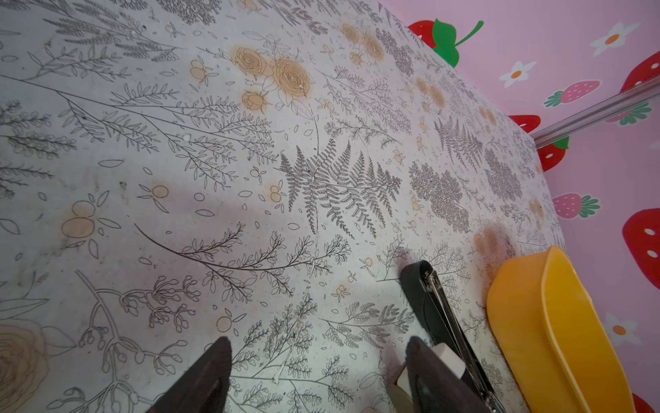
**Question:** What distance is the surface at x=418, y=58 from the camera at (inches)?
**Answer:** 15.8 in

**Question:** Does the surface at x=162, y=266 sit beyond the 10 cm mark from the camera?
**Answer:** yep

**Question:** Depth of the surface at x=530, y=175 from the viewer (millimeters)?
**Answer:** 556 mm

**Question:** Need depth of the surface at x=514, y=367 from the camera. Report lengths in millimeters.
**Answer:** 287 mm

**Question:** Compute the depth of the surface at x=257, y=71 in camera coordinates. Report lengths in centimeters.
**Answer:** 21.5 cm

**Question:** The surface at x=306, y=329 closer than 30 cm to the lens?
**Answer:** yep

